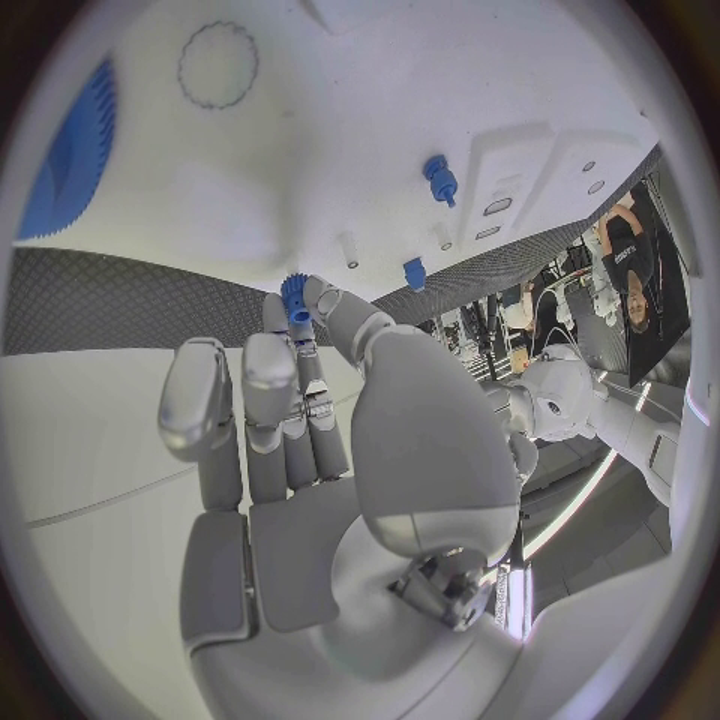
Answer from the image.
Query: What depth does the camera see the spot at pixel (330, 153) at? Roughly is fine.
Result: approximately 7 centimetres
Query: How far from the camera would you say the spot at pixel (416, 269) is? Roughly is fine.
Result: approximately 18 centimetres
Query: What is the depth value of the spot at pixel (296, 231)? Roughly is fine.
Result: approximately 10 centimetres
